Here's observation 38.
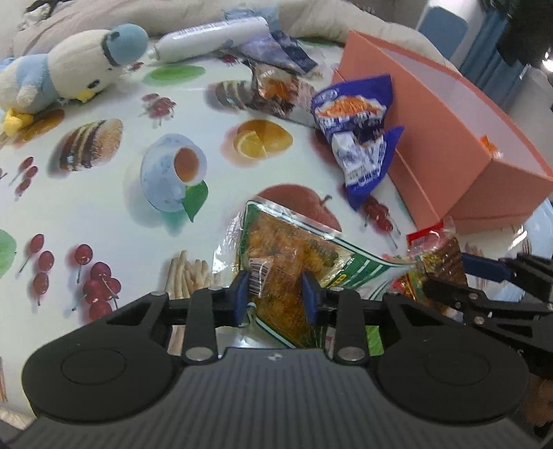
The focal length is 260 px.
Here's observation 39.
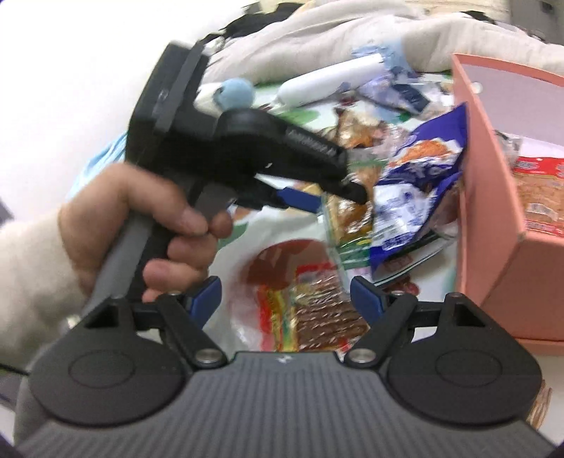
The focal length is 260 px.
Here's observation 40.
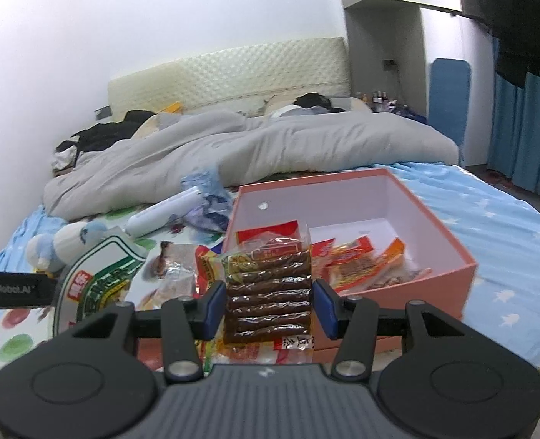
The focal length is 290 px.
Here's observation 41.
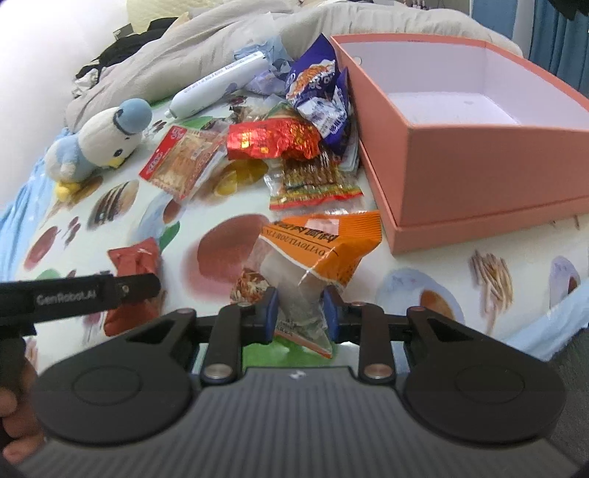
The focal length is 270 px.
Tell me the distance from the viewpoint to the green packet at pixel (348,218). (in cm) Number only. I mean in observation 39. 24.0
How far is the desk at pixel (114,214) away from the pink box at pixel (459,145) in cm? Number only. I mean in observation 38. 31.8
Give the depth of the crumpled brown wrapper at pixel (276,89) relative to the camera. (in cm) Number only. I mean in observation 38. 30.2
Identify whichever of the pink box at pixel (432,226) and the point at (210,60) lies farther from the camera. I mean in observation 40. point at (210,60)
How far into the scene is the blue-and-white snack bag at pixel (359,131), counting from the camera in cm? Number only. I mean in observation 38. 27.5
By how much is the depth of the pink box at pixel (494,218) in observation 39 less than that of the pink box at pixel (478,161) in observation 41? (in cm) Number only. 4.7
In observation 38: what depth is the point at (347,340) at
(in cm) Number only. 6.6
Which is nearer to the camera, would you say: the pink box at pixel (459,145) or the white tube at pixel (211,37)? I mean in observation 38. pink box
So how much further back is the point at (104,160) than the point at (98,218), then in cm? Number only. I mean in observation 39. 52.8
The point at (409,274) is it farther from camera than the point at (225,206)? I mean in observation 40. no
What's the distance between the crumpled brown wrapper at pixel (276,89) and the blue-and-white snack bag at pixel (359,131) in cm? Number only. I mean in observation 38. 11.7
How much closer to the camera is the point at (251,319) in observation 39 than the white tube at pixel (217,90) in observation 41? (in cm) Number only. 27.3
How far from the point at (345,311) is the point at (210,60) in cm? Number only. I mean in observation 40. 209.6
